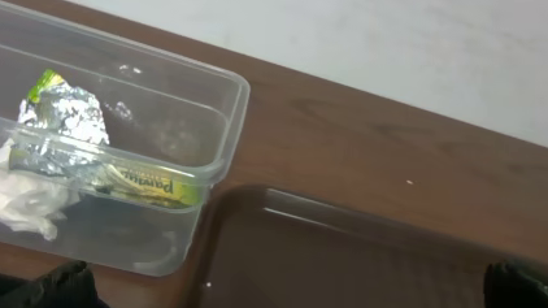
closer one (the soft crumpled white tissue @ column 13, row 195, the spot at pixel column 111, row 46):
The soft crumpled white tissue @ column 13, row 195
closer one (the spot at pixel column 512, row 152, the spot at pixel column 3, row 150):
The spot at pixel column 3, row 150
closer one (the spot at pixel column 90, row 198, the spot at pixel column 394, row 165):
The spot at pixel column 90, row 198
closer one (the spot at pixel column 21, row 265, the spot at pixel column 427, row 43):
The spot at pixel column 21, row 265
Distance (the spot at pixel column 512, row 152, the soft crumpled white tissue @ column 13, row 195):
60.7 centimetres
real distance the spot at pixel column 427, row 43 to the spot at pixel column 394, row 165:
21.0 centimetres
